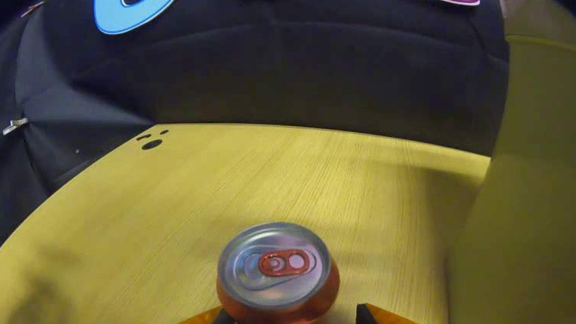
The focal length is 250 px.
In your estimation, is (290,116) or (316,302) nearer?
(316,302)

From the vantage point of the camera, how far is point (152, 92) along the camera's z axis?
22.06 inches

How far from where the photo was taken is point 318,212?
0.294 metres

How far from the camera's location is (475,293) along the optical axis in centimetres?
12.0

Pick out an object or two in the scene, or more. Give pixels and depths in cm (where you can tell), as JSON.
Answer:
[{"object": "orange pop can", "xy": [278, 292], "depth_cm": 9.1}, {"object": "bin", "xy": [559, 199]}]

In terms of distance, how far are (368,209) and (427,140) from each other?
26.3 cm

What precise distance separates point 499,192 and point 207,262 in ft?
0.910

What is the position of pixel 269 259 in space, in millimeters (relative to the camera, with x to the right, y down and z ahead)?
(-9, 52, 108)

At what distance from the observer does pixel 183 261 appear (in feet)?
0.755

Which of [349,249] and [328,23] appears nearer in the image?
[349,249]

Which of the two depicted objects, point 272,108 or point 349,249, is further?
point 272,108

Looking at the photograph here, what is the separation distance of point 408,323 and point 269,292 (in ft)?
0.254

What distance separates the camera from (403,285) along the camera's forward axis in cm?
18.8

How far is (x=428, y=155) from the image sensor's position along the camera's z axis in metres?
0.410

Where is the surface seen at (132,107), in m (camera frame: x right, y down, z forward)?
(-0.446, -0.205, 0.606)

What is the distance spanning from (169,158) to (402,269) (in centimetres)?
46.2

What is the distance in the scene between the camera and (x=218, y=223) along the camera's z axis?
11.21 inches

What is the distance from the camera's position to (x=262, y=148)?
18.15 inches
